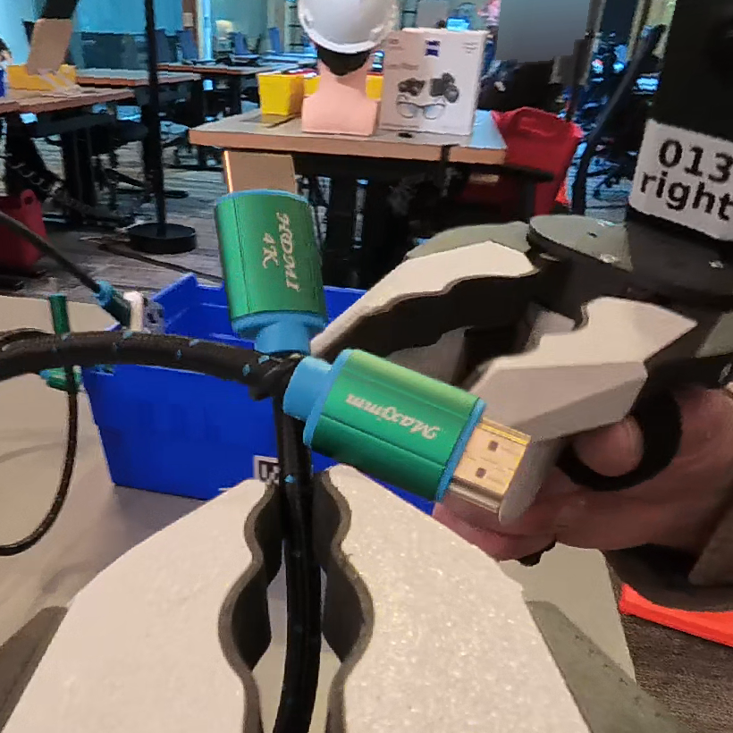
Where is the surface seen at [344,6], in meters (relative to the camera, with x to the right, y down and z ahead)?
(-0.064, -0.756, 1.818)

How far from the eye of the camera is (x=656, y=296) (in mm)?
235

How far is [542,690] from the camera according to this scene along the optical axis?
77mm

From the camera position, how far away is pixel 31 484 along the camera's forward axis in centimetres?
50.3

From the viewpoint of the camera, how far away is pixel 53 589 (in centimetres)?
39.6

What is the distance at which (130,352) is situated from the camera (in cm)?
13.5

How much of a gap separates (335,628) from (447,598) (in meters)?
0.019

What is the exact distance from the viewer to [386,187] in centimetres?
310.0

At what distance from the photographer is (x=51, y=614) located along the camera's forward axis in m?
0.084

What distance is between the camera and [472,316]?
22.8 cm

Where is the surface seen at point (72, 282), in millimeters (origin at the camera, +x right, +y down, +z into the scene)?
(-1367, -364, 3393)

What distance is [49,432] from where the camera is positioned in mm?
579

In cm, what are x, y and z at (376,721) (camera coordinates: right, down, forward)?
(0.1, 3.8, 7.1)
